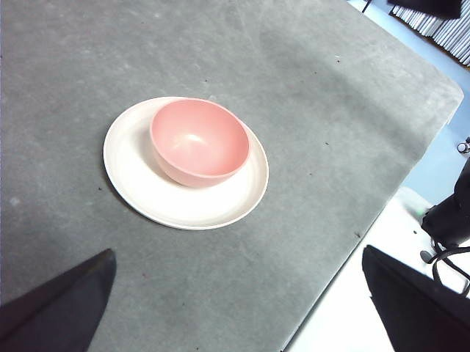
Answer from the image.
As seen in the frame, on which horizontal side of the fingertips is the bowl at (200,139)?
left
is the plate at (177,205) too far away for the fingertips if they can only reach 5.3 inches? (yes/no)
yes
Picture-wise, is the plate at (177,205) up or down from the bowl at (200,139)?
down
